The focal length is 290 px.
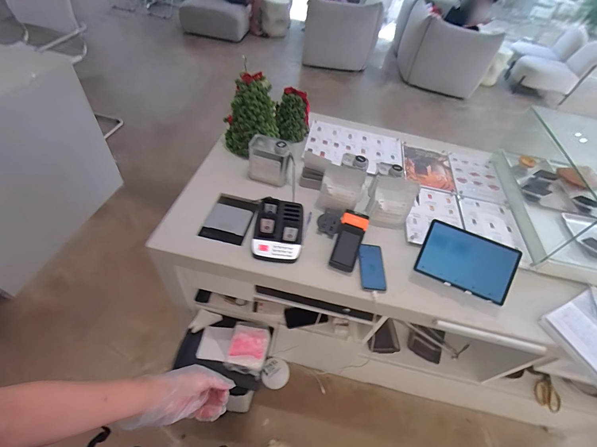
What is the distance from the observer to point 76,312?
1.491 metres

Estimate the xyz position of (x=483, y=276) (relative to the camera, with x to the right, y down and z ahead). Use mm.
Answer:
(514, 149, 808)

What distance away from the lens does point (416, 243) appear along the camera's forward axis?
0.928m

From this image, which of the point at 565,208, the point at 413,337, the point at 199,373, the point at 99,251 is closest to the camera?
the point at 199,373

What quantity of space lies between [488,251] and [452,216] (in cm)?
27.3

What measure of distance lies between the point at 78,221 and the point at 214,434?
1.360 meters

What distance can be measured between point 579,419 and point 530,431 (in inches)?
8.85

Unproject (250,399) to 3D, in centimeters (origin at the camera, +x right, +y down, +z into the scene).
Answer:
(-21.9, 79.9, 131.3)

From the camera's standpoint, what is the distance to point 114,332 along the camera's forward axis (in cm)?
149.4

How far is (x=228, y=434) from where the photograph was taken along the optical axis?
122.9 cm

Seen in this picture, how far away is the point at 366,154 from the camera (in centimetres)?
124.3

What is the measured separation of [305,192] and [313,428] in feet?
3.370

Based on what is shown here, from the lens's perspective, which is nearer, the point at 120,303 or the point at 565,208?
the point at 565,208

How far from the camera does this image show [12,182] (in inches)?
53.14

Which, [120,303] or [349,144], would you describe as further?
[120,303]

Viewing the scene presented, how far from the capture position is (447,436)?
4.347ft

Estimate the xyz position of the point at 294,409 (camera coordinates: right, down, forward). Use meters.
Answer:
(-0.017, 0.853, 1.326)

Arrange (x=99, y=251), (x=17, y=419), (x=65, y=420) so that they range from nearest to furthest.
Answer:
(x=17, y=419) → (x=65, y=420) → (x=99, y=251)

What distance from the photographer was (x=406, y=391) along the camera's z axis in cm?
141.3

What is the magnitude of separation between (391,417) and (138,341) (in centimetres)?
129.9

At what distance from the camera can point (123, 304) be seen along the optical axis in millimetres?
1583

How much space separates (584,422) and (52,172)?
2.760 meters

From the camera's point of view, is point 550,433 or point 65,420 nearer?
point 65,420
